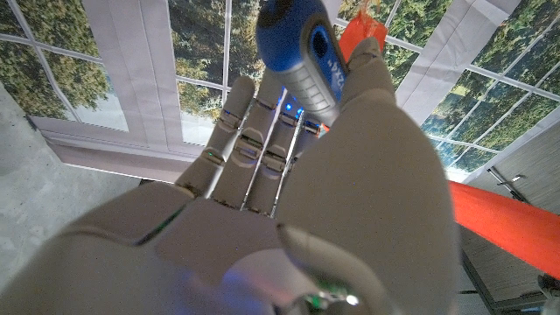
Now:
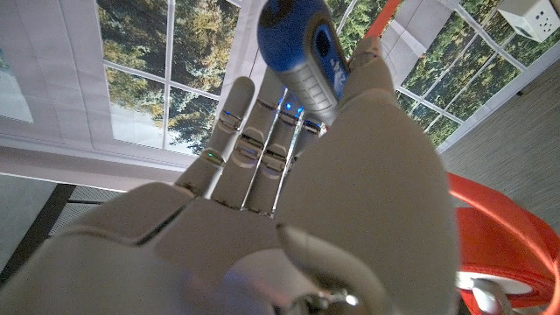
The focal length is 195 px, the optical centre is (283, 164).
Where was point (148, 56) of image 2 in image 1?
[209, 67]
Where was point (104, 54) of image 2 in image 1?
[176, 70]
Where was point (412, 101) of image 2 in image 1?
[487, 80]
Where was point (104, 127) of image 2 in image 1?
[176, 132]
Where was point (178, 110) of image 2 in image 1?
hidden
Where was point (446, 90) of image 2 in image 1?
[539, 61]
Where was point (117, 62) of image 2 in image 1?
[186, 76]
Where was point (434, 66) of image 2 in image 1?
[520, 33]
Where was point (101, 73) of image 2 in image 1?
[174, 87]
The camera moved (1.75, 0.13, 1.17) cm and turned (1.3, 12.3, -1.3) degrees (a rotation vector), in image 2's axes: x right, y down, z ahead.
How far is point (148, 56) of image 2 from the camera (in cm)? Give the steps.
Match in image 1: (209, 67)
Lens distortion: small, but non-square pixels can throw off triangulation
Depth: about 40.8 cm
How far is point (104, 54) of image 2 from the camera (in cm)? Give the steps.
Match in image 1: (176, 70)
Lens distortion: small, but non-square pixels can throw off triangulation
Depth: about 39.3 cm
